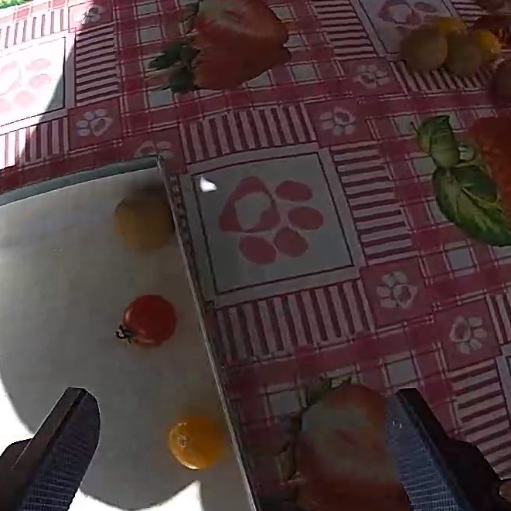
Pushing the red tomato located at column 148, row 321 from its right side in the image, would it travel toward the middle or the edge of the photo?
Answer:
the edge
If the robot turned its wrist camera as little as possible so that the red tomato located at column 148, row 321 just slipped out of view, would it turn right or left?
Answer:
right
